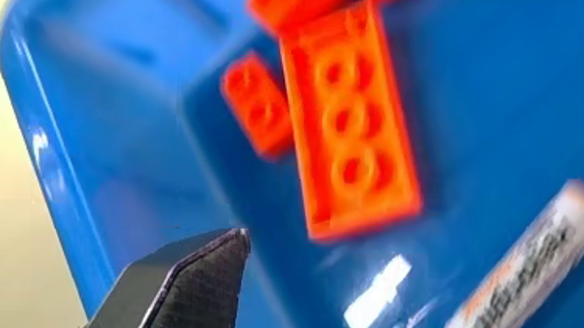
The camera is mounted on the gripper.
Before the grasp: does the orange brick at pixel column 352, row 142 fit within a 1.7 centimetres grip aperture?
No.
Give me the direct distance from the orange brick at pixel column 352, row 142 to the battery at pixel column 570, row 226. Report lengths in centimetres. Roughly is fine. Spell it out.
Six centimetres.
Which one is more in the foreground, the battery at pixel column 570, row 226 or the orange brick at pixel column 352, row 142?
The battery.
